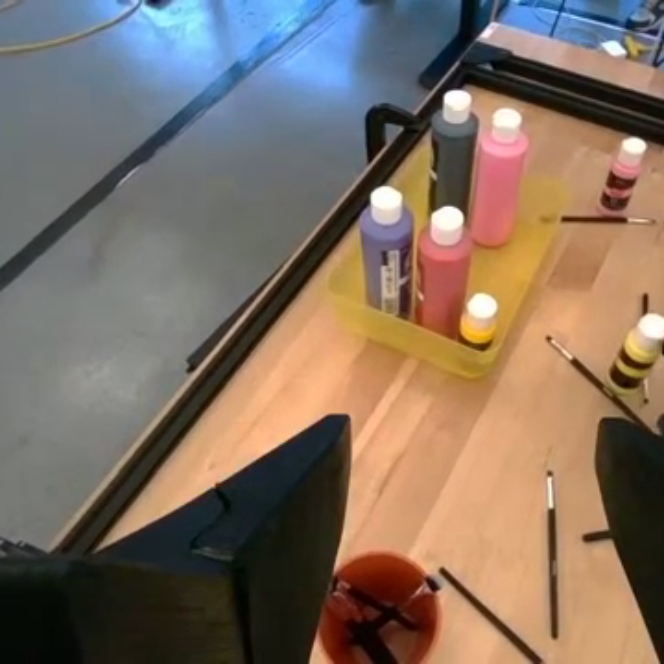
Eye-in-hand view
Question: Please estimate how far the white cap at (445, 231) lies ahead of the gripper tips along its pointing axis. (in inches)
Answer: 16.2 in or so.

